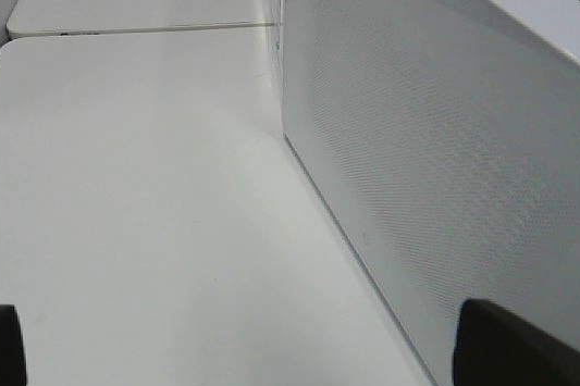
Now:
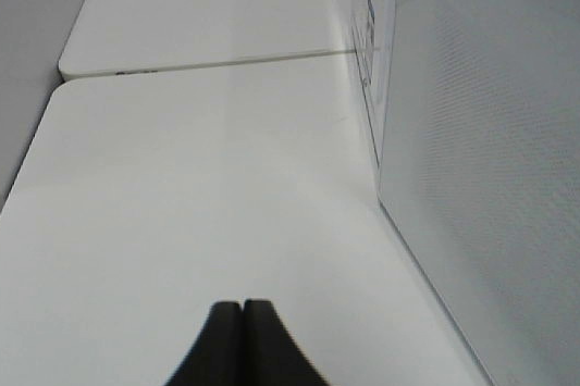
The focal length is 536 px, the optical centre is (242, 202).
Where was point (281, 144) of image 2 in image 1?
[206, 93]
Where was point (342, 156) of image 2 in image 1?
[256, 103]
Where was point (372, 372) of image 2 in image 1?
[269, 254]
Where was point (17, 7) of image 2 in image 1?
out of view
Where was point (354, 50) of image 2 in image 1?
[272, 24]
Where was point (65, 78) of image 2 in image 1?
[12, 37]
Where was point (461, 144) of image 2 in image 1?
[330, 60]
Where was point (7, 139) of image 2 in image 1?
out of view
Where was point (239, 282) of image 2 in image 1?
[166, 194]
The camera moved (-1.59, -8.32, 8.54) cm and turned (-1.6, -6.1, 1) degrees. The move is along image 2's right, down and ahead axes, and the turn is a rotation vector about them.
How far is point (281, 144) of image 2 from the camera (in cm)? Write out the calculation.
In image 1: (206, 93)
Lens distortion: small
With the camera's turn undone = (206, 93) rotated by (1.6, 6.1, -1) degrees = (261, 78)
Shift in y = 78 - 144 = -66 px
Pixels from centre = 78 - 202 = -124 px
Depth = (focal length × move down - pixels from centre × move ahead) / shift = (536 × (-8.32) - (-124) × 8.54) / (-66) = (-4459.52 - (-1058.96)) / (-66) = -3400.56 / (-66) = 51.5 cm
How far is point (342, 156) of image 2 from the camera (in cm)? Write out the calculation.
In image 1: (256, 103)
Lens distortion: small
With the camera's turn undone = (256, 103) rotated by (1.6, 6.1, -1) degrees = (312, 86)
Shift in y = 86 - 156 = -70 px
Pixels from centre = 86 - 202 = -116 px
Depth = (focal length × move down - pixels from centre × move ahead) / shift = (536 × (-8.32) - (-116) × 8.54) / (-70) = (-4459.52 - (-990.64)) / (-70) = -3468.88 / (-70) = 49.6 cm
